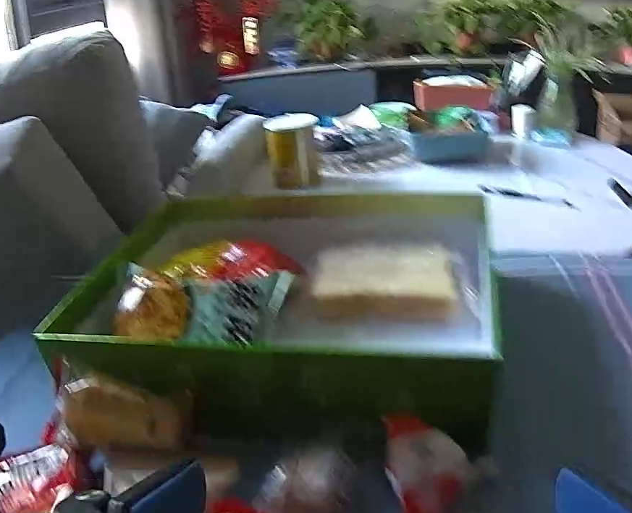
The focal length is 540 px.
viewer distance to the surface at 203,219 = 44.7 cm
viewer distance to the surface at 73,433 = 26.0 cm
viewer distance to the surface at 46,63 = 47.0 cm
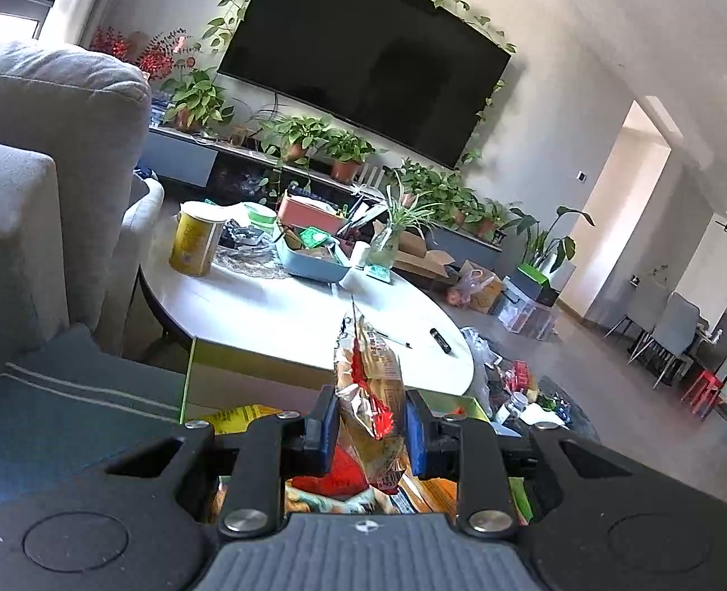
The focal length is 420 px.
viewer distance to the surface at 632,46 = 212.9 cm
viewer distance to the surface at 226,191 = 198.5 cm
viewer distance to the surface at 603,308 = 379.7 cm
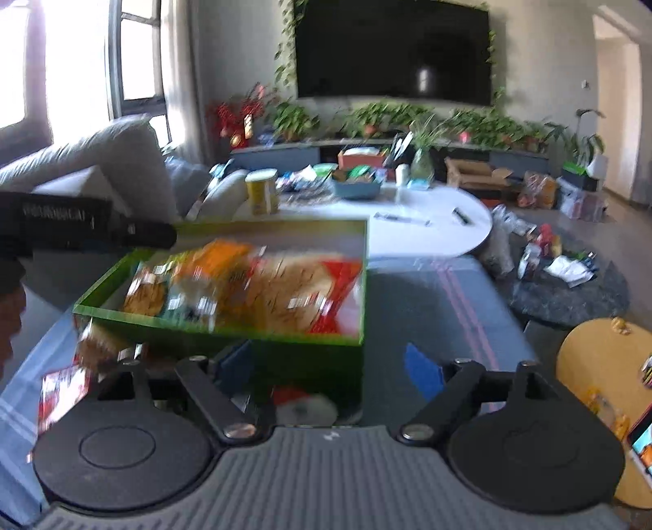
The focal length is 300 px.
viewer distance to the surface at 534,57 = 162.8 cm
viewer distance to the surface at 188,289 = 20.1 cm
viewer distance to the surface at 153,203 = 46.9 cm
